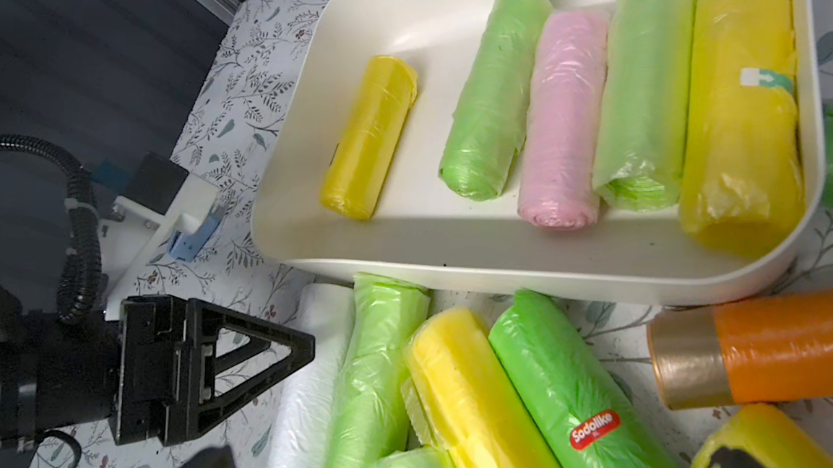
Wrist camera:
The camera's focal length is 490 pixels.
**Question:** If air were blown at the pink roll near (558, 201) from the outside inward toward the photo's middle, which way would the pink roll be pushed, right or left?
**Answer:** Left.

**Question:** Would the pink roll have to move rightward in the picture to reach its centre?
**Answer:** No.

